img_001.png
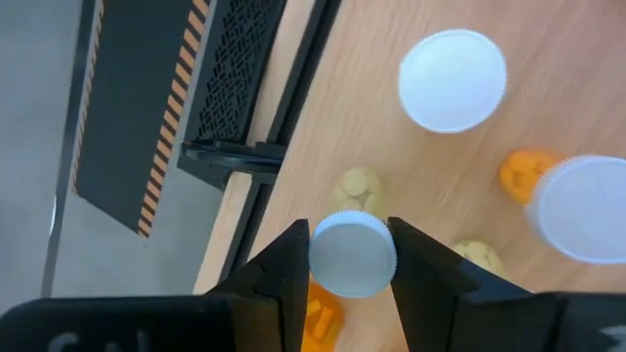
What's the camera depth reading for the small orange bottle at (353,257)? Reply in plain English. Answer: Depth: 0.091 m.
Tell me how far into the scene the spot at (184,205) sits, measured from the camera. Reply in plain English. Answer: 1.381 m from the camera.
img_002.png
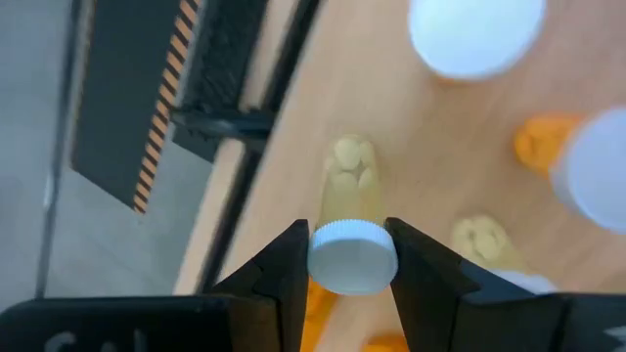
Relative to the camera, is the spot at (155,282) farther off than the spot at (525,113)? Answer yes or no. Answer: Yes.
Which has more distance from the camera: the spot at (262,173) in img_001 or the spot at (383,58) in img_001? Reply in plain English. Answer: The spot at (262,173) in img_001 is deeper.
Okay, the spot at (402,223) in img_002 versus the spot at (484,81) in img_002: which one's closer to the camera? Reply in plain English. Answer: The spot at (402,223) in img_002 is in front.
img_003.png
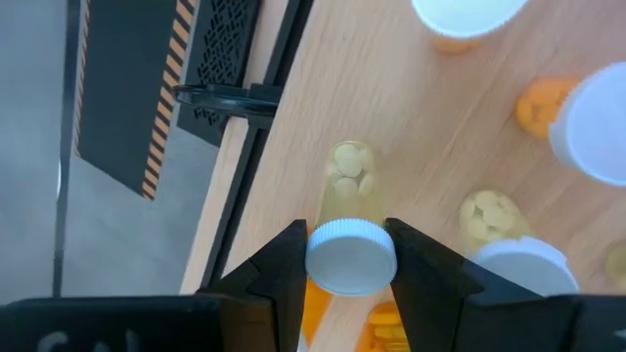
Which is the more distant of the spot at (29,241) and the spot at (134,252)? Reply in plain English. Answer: Farther: the spot at (29,241)
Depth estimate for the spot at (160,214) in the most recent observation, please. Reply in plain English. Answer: 1.532 m.
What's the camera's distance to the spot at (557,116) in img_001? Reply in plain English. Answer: Looks like 0.126 m.
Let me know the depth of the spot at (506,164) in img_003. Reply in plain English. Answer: 0.131 m from the camera.
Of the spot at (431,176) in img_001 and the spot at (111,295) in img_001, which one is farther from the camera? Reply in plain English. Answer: My answer is the spot at (111,295) in img_001.
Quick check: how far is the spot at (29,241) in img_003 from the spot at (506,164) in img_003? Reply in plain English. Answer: It's about 2.707 m.
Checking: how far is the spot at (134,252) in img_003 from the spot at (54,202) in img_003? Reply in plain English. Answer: approx 0.597 m
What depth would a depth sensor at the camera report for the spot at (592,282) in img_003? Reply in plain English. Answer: Somewhere near 0.132 m.
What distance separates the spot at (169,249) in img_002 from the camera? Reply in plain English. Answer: Its depth is about 1.492 m.
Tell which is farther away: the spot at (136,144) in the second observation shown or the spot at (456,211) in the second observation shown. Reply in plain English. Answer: It would be the spot at (136,144) in the second observation shown.
